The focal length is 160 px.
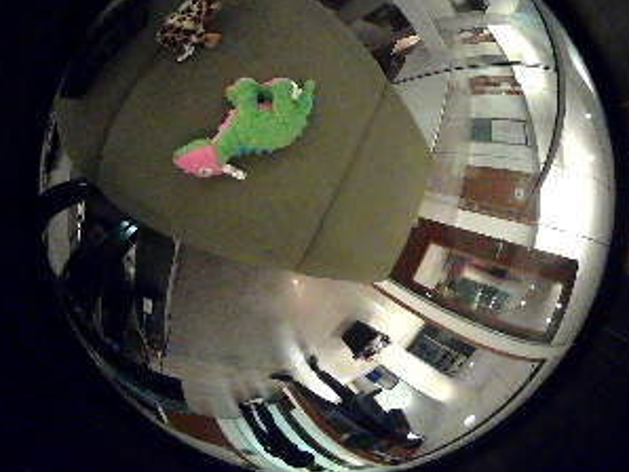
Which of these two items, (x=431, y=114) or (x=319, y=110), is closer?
(x=319, y=110)

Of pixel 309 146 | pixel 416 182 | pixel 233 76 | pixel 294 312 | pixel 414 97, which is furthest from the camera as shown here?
pixel 414 97

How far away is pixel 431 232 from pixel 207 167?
193.9 cm

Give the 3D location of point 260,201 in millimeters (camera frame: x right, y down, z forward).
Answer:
(-117, -71, 329)

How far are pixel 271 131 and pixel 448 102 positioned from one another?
3.327 meters

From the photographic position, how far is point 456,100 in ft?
4.486

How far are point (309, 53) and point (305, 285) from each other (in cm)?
130.9

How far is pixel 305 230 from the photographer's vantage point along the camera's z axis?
41.9 cm

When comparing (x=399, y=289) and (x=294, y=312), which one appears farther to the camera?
(x=399, y=289)

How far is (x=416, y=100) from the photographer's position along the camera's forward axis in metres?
1.846

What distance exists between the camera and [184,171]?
0.230 metres

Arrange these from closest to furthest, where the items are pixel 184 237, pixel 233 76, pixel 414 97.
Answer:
pixel 233 76 → pixel 184 237 → pixel 414 97

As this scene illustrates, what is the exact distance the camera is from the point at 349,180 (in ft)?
1.398

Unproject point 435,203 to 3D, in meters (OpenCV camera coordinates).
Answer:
(1.540, -0.330, 1.654)

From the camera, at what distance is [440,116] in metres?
1.457

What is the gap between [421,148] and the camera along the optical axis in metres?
0.582

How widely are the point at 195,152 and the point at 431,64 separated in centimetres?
484.3

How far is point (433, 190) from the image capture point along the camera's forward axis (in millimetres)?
1665

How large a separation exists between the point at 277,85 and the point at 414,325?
2.818 metres

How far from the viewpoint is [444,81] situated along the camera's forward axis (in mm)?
1412

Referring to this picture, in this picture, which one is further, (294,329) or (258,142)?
(294,329)

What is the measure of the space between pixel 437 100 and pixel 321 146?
3.104m

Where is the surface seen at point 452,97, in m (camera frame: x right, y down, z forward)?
(2.477, -2.238, 1.403)
